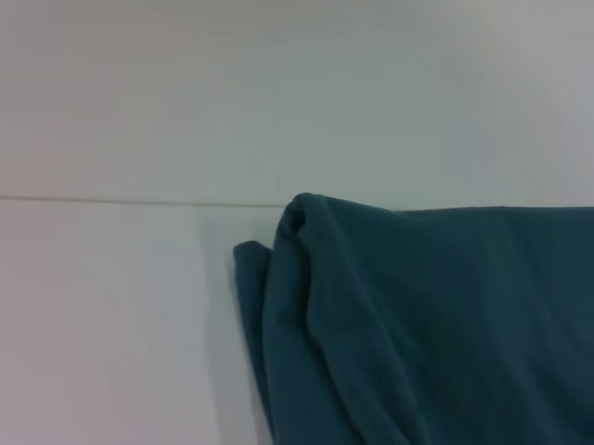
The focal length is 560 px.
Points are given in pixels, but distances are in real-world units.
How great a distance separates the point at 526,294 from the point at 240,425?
0.163m

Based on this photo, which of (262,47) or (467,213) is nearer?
(467,213)

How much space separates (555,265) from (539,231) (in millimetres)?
25

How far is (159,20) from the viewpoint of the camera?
44.5 centimetres

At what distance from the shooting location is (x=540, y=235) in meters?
0.333

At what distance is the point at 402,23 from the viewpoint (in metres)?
0.550

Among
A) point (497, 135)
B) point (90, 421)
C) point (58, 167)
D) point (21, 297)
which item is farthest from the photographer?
point (497, 135)

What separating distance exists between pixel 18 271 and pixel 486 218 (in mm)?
244

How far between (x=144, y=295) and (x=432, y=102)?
29.0 cm

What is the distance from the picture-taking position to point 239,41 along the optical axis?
0.451m

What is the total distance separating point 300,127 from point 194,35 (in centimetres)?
13.1

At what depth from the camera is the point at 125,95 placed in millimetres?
362

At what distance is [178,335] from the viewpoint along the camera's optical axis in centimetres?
24.4

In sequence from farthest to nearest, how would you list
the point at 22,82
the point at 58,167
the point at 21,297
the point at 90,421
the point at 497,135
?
the point at 497,135
the point at 22,82
the point at 58,167
the point at 21,297
the point at 90,421

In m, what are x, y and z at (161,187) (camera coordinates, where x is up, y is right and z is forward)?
(0.021, -0.071, 0.308)

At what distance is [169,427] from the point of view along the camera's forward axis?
0.215 m

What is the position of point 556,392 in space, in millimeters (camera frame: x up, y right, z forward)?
(-75, 119, 257)

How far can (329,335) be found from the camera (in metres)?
0.245

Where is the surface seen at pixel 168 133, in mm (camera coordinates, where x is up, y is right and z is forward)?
(56, -74, 344)

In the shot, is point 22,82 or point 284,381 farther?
point 22,82

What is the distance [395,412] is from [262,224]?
0.121 metres

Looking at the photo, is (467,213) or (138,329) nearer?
(138,329)

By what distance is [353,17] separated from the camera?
536mm
